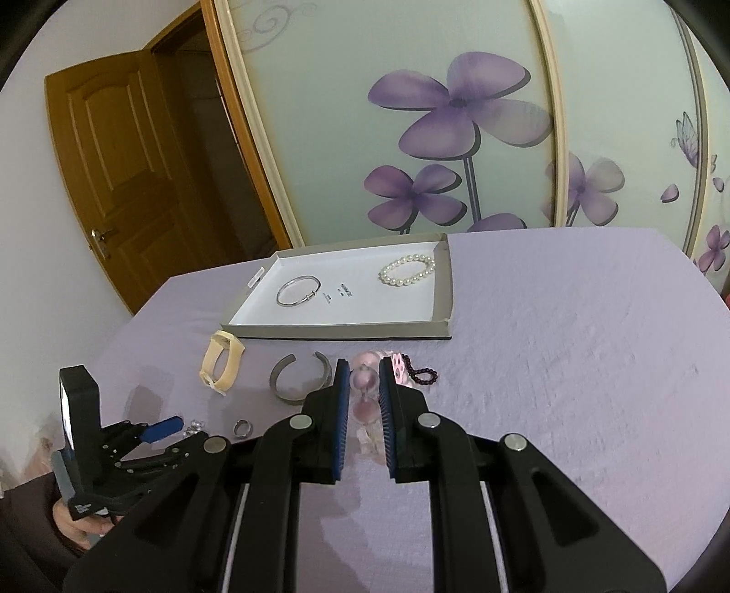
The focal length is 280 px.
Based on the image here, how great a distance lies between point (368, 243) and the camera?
434 millimetres

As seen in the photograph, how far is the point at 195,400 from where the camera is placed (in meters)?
0.277

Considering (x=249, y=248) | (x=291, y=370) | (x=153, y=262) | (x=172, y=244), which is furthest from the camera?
(x=249, y=248)

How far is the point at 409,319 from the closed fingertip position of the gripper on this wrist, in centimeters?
18.5

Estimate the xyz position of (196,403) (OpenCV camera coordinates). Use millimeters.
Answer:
(-199, 127, 272)

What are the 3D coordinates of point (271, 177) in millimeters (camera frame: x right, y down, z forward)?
(-272, -348, 738)

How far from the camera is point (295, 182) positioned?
75.7 centimetres

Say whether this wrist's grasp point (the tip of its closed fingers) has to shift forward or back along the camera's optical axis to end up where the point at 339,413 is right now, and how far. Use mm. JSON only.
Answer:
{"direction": "back", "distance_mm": 47}

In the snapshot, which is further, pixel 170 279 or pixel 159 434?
pixel 170 279

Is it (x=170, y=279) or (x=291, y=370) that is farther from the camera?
(x=170, y=279)

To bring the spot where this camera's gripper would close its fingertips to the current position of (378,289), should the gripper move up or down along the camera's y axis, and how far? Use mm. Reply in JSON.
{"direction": "up", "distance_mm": 45}

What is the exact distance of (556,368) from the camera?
20.7 cm

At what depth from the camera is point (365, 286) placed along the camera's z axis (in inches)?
14.86

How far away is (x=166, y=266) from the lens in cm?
128.7

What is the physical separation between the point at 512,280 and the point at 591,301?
0.109 meters

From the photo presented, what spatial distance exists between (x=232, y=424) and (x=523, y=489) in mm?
274

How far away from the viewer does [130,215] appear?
102.5 centimetres

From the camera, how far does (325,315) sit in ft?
1.139

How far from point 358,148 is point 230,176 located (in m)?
1.737

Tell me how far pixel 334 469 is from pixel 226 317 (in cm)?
35.0

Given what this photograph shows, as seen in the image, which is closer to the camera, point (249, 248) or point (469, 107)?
point (469, 107)

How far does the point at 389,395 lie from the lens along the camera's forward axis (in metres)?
0.091

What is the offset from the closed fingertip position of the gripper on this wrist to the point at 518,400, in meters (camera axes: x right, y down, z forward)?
(0.127, 0.050, 0.068)

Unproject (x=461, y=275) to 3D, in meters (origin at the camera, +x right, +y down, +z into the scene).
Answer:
(0.126, -0.027, 0.350)

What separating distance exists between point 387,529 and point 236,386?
0.725 ft

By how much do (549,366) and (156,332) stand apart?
0.601 meters

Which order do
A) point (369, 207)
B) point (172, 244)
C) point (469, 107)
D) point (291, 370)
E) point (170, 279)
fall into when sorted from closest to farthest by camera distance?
point (291, 370) → point (469, 107) → point (170, 279) → point (369, 207) → point (172, 244)
